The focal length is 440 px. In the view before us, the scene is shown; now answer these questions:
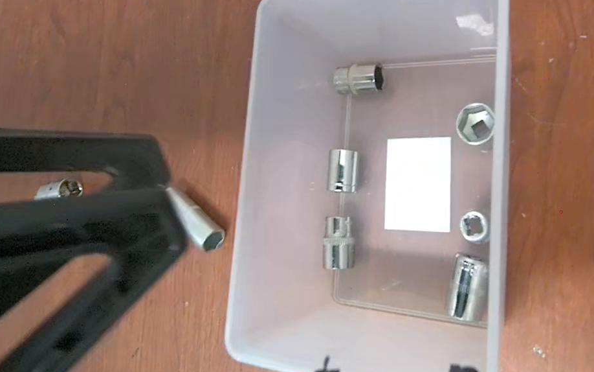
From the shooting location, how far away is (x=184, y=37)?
33.7cm

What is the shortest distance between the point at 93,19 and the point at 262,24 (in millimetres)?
263

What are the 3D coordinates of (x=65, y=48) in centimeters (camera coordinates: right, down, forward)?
(-18.9, -11.2, 42.1)

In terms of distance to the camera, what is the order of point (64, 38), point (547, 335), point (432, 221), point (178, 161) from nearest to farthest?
point (547, 335) → point (432, 221) → point (178, 161) → point (64, 38)

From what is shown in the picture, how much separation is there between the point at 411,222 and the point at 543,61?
0.100 metres

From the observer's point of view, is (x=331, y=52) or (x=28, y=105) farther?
(x=28, y=105)

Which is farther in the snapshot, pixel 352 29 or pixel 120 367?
pixel 120 367

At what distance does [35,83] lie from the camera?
1.445 ft

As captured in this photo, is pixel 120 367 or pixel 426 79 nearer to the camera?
pixel 426 79

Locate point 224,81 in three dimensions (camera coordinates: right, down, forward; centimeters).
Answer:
(-4.5, -6.7, 31.0)

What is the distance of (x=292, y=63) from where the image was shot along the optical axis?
0.213 m

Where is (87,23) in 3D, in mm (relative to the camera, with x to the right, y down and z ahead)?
(-169, -130, 409)

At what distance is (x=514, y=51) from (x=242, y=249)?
155 millimetres

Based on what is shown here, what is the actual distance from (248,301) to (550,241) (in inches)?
5.39

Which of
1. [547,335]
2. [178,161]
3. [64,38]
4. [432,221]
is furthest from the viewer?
[64,38]

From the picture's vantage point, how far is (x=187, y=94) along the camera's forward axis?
330mm

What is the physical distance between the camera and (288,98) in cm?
21.2

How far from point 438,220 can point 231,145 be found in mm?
147

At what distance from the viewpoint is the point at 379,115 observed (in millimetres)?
235

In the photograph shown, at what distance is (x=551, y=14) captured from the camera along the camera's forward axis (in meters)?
0.188

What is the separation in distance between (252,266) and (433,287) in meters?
0.088

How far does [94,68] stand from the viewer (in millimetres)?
396

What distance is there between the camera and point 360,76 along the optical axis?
0.226 meters
